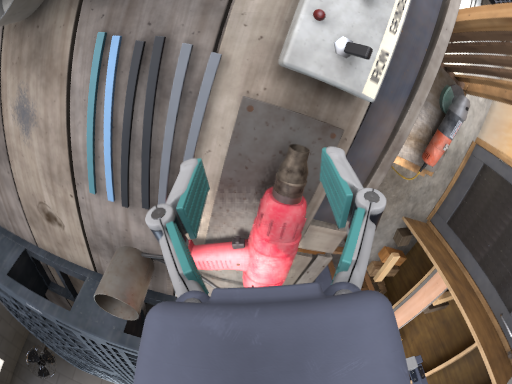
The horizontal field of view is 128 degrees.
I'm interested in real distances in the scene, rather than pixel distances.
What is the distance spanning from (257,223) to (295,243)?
53 mm

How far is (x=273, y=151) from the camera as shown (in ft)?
0.906

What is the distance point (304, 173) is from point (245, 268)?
0.541 feet

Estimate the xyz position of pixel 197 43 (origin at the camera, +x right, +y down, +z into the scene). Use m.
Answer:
(-0.064, -0.162, 0.207)

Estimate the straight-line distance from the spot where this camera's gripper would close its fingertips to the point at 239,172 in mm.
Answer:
158

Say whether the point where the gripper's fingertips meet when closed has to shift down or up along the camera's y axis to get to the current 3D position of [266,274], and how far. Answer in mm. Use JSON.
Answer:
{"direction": "down", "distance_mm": 122}

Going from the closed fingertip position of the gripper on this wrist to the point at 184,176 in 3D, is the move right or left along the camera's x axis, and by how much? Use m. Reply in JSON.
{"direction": "left", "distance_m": 0.044}

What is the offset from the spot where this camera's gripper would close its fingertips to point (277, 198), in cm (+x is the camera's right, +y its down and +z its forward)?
(2.0, 1.7, 12.0)

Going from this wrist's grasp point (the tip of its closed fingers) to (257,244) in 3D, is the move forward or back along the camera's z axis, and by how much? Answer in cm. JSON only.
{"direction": "forward", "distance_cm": 14.4}

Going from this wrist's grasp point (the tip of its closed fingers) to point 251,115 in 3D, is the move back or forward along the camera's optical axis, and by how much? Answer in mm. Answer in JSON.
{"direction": "forward", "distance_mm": 115}

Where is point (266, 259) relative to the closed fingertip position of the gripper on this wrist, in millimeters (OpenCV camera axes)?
(9, 96, 147)

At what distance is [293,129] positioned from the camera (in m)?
0.261

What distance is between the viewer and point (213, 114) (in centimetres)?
25.3

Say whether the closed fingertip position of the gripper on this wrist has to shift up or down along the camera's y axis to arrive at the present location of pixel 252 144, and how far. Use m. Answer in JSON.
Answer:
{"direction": "up", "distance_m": 0.048}

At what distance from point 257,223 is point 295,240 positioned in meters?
0.052

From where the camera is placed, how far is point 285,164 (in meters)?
0.239

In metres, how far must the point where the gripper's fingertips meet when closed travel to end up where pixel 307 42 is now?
0.138

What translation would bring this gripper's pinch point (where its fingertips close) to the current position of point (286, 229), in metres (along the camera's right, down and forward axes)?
(0.031, 0.053, 0.125)

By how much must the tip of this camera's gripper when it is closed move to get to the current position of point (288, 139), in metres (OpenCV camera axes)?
(0.035, -0.054, 0.132)

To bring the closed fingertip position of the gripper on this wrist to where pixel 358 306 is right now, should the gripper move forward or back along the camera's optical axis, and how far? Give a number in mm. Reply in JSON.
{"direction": "back", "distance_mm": 87}
